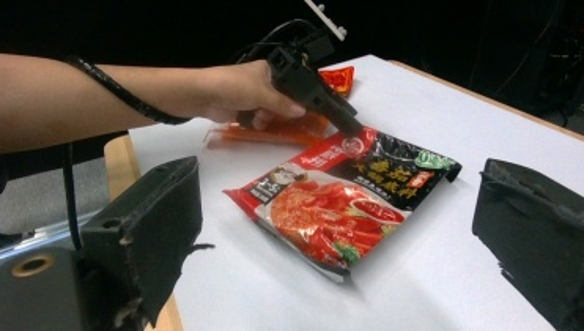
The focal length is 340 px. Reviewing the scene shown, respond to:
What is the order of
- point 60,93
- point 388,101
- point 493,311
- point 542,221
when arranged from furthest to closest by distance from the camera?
point 388,101, point 60,93, point 493,311, point 542,221

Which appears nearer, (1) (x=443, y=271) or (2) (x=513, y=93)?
(1) (x=443, y=271)

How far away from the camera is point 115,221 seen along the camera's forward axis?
0.217ft

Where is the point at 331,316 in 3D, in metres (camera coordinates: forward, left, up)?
(0.266, -0.031, -0.117)

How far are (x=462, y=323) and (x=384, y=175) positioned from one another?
0.161 m

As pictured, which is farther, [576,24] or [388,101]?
[576,24]

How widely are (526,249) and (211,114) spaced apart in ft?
1.195

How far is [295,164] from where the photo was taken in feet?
1.241

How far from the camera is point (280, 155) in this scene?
1.479ft

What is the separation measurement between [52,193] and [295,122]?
1.465 metres

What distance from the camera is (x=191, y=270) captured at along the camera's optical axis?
1.028 feet

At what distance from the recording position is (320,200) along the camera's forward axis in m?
0.319

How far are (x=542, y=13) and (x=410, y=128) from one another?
1.218m

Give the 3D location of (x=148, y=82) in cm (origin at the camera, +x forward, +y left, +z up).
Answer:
(35.4, 14.7, 8.5)

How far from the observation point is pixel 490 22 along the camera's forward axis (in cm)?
135.8

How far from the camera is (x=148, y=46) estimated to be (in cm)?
116.9

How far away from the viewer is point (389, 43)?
163.8cm

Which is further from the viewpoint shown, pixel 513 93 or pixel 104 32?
pixel 513 93

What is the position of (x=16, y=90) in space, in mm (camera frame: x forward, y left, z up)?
(312, 246, 67)

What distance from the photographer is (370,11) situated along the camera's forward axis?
149.5 cm

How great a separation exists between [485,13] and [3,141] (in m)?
1.577

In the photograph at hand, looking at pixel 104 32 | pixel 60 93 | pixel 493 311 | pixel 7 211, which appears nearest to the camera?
pixel 493 311

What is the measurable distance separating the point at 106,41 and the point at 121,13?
0.105 meters
